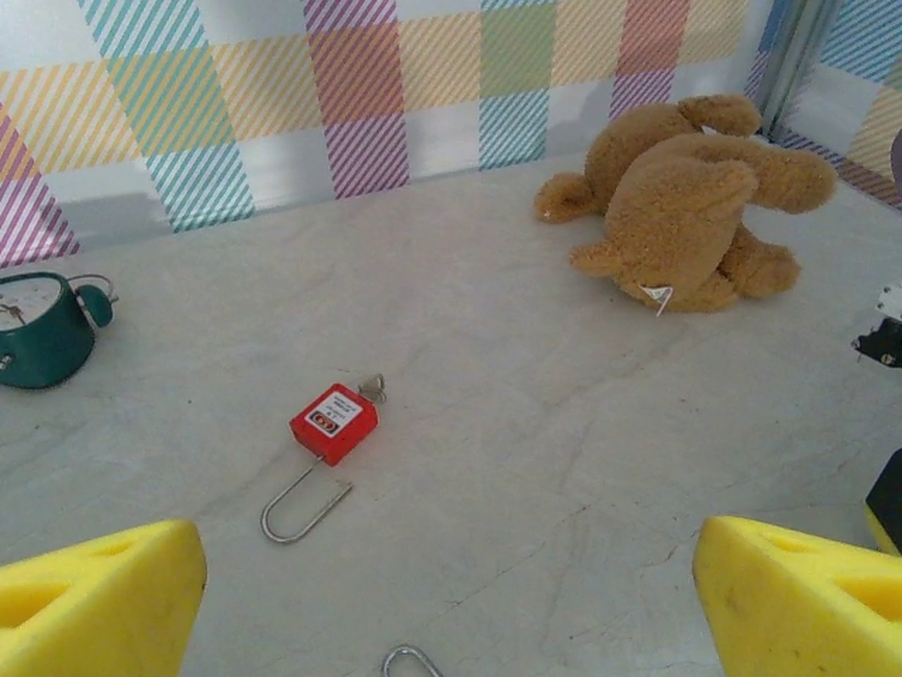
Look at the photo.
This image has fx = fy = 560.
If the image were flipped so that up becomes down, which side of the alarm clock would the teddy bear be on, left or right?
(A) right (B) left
(A) right

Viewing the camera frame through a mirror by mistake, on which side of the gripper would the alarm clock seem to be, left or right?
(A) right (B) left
(A) right

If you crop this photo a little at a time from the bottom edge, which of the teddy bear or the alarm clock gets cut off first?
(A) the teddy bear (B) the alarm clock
(B) the alarm clock

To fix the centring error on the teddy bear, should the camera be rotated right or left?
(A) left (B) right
(B) right

